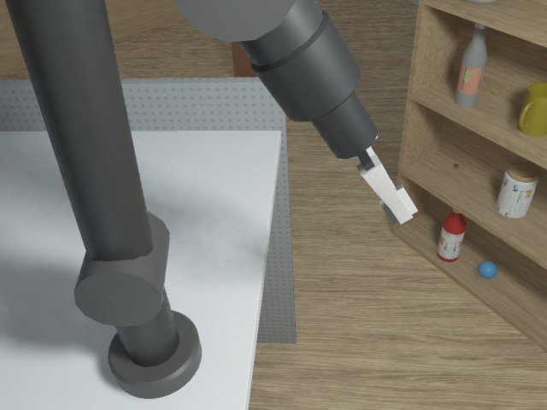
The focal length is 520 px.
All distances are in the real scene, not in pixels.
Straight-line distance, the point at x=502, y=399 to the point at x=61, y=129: 1.36 meters.
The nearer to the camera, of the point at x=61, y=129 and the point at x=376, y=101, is the point at x=61, y=129.
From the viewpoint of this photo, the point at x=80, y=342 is 0.69 meters away.
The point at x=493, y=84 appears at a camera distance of 1.45 meters.
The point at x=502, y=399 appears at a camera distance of 1.37 meters.
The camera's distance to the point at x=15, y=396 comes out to 0.64 meters.
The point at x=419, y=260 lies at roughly 1.76 meters from the camera.
